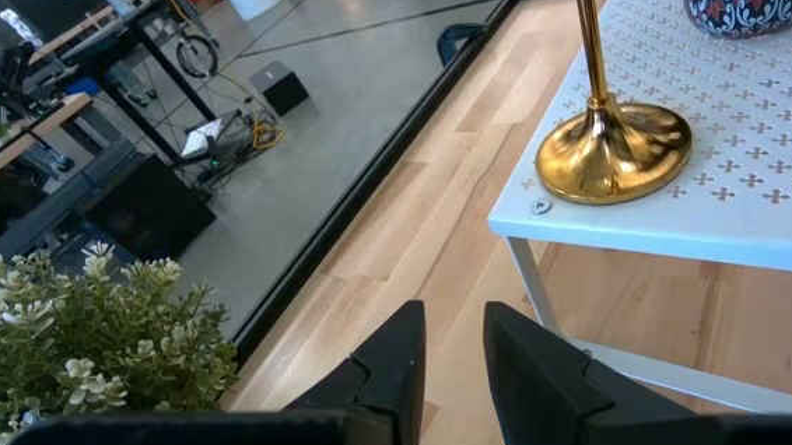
The separation between the fingertips and the plant at pixel (84, 346) measures 243 mm.
